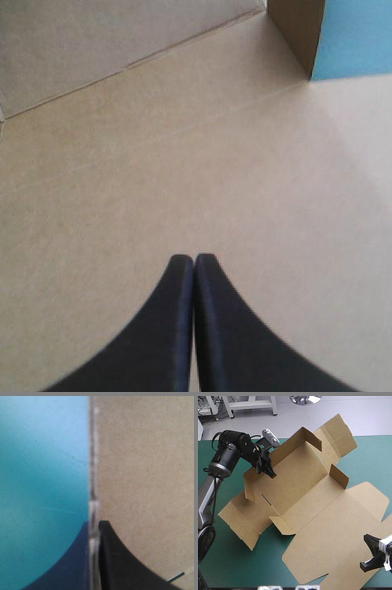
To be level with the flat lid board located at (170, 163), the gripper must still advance 0.22 m.
